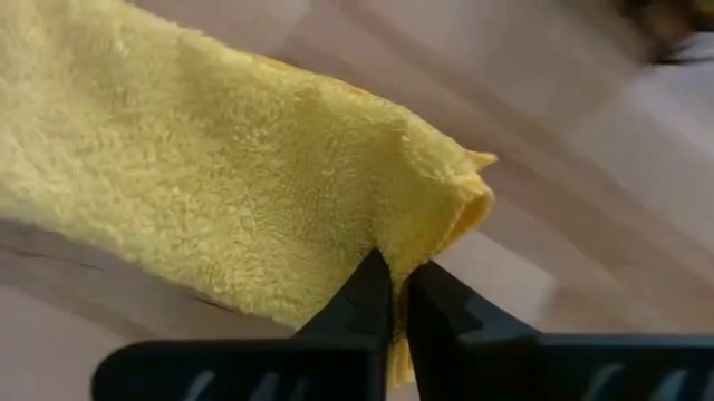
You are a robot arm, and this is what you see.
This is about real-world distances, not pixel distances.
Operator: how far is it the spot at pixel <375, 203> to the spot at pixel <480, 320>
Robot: approximately 5.1 cm
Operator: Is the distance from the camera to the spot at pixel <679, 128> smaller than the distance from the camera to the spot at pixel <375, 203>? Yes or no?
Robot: no
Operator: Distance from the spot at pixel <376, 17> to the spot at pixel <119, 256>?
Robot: approximately 12.2 cm
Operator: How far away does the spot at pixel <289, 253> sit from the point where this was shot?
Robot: approximately 11.2 cm
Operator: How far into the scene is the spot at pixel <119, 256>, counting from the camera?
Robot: approximately 10.9 cm
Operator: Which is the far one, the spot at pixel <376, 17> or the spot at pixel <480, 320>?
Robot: the spot at pixel <376, 17>
